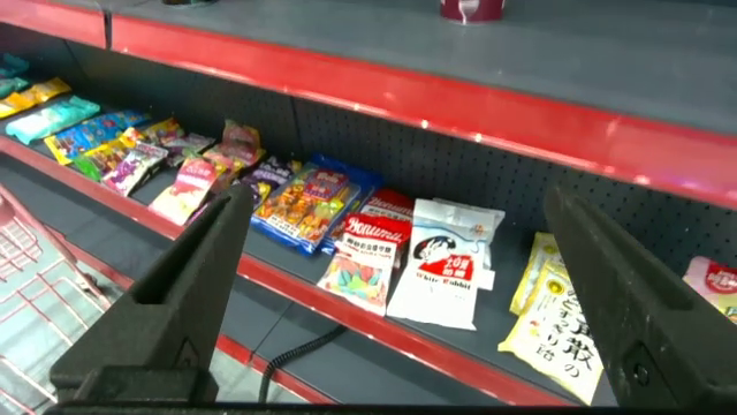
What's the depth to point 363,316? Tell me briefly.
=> Roughly 0.629 metres.
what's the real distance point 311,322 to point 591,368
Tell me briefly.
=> Around 0.701 metres, point to point.
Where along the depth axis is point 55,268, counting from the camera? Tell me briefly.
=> Estimated at 1.315 metres.
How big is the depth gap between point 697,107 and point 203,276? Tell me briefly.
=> Roughly 0.169 metres farther from the camera.
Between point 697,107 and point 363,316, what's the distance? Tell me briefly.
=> About 0.503 metres.
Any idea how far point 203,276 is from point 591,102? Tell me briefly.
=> Around 0.275 metres.
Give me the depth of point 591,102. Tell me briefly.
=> Roughly 0.262 metres.
